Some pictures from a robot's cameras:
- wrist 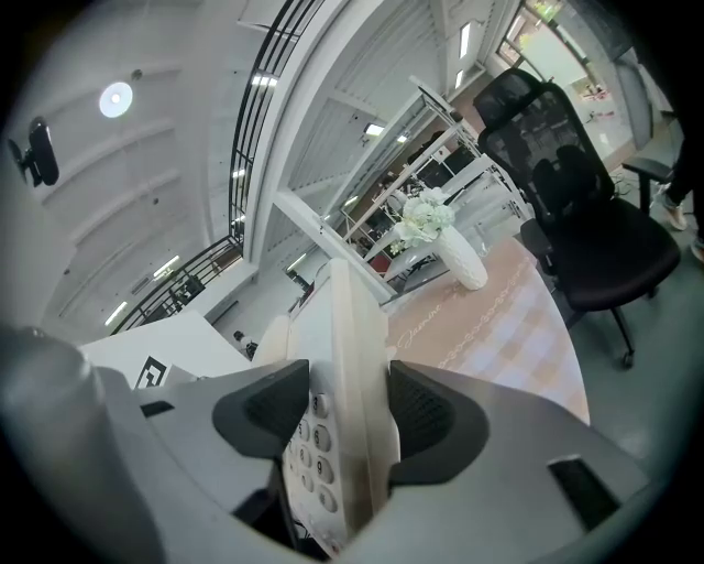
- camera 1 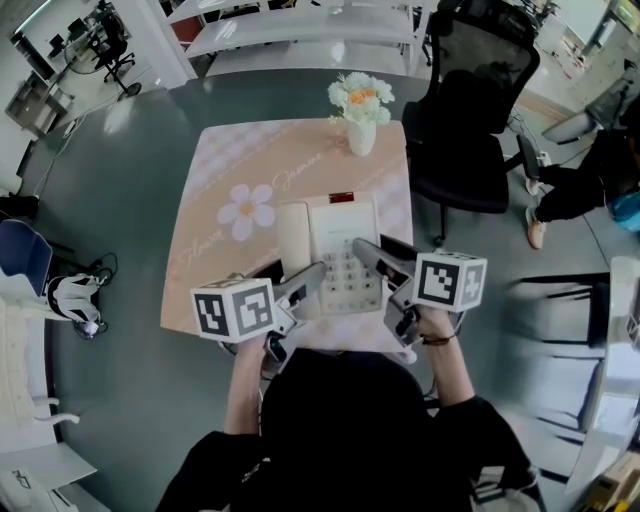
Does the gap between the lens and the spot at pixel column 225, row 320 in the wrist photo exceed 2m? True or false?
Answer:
True
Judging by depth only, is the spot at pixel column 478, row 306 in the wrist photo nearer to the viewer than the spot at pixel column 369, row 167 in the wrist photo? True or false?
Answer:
True
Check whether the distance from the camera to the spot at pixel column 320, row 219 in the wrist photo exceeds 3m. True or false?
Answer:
False
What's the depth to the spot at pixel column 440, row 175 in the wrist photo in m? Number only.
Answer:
1.76
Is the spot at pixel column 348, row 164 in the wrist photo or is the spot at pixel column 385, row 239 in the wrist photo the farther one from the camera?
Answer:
spot at pixel column 348, row 164 in the wrist photo
